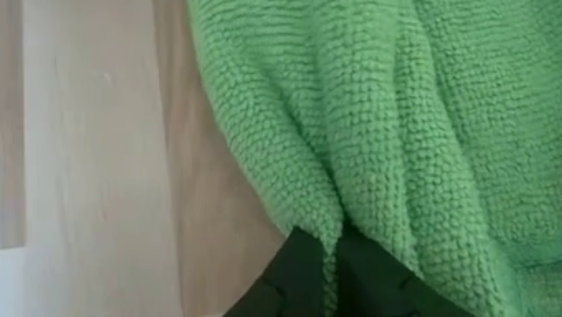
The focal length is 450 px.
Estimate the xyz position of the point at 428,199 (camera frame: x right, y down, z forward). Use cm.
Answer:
(3.5, 1.0, 10.6)

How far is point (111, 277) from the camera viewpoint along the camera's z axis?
0.114 metres

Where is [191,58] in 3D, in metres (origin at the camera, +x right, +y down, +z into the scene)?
(-0.025, -0.028, 0.125)

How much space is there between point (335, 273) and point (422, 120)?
4.8 cm

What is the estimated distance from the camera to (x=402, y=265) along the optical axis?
8.0 cm

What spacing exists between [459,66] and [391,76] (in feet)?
0.091

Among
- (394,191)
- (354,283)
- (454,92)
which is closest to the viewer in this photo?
(354,283)

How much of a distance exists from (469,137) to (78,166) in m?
0.107

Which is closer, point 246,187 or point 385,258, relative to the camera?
point 385,258

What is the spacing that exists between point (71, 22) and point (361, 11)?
0.084m

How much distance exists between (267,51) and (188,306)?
68 mm

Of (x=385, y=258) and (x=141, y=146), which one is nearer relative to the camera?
(x=385, y=258)

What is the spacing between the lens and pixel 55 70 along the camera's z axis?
127 mm

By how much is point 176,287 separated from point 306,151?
4.8cm

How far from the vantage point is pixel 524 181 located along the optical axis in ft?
0.390

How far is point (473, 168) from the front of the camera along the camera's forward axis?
120 mm

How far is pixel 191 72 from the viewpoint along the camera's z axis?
0.406ft

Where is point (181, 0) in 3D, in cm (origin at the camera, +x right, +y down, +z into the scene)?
(-2.9, -4.6, 12.8)

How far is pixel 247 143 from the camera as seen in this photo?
10.9 cm

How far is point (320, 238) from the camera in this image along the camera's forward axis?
0.095m

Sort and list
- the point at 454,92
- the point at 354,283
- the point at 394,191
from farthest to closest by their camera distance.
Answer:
1. the point at 454,92
2. the point at 394,191
3. the point at 354,283

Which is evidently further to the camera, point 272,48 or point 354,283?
point 272,48

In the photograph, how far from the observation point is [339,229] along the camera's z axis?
10.1 centimetres
